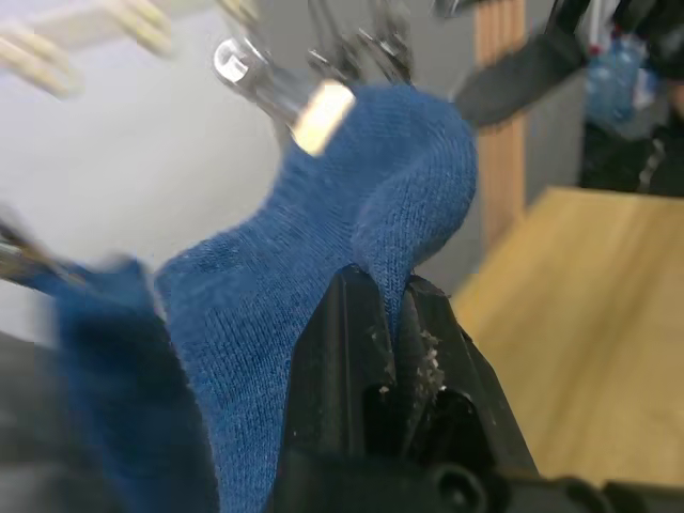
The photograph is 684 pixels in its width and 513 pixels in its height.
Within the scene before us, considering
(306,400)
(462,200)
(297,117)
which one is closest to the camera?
(306,400)

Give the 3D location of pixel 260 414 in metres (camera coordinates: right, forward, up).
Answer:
(-0.018, 0.095, -0.037)

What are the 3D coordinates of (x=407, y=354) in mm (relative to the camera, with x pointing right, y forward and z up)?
(12, 70, -17)

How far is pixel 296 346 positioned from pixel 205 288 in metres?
0.048

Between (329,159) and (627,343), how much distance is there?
0.295 m

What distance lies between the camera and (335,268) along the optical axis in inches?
4.34

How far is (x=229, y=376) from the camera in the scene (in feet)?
0.320

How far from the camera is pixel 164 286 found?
0.118 m

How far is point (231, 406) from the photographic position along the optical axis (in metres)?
0.096

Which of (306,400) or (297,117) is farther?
(297,117)

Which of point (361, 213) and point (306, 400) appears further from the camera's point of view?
point (361, 213)

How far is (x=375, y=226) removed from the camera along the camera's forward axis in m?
0.095

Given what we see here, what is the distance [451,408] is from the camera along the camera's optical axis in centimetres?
6.3

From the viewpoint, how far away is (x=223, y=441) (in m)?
0.094

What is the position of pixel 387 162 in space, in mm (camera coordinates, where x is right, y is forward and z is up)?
(14, 114, 25)

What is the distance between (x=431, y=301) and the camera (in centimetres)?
7.7

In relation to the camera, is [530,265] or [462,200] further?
[530,265]

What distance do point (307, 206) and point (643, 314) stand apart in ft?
1.039

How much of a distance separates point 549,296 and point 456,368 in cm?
33.2

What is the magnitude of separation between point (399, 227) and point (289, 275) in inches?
1.44

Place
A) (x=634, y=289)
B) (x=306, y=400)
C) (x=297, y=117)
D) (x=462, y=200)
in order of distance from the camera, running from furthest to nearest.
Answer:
(x=634, y=289) > (x=297, y=117) > (x=462, y=200) > (x=306, y=400)

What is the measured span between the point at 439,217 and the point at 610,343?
289mm

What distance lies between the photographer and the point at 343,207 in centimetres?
11.8
